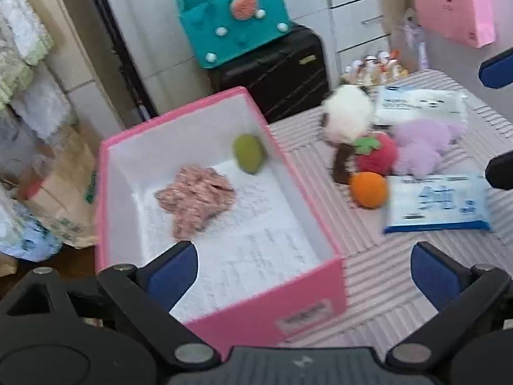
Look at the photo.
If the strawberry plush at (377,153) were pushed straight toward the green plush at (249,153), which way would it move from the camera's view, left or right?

left

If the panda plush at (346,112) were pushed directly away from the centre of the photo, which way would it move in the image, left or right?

right

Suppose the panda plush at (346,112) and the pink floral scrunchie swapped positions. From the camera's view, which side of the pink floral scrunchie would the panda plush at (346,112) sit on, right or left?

left

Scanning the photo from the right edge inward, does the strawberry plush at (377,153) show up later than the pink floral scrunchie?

no

